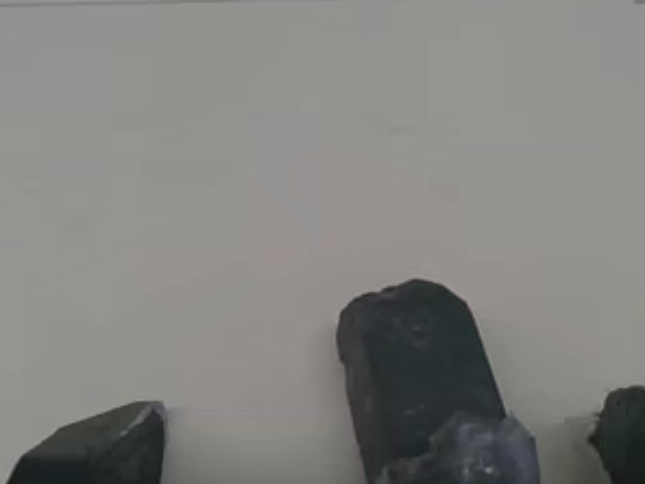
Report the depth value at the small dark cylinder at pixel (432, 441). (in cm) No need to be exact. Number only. 9
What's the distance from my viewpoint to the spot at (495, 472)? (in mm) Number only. 87
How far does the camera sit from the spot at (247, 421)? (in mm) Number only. 107
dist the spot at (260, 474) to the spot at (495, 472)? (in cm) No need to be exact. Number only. 3
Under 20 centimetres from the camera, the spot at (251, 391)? yep
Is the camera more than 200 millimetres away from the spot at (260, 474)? nope
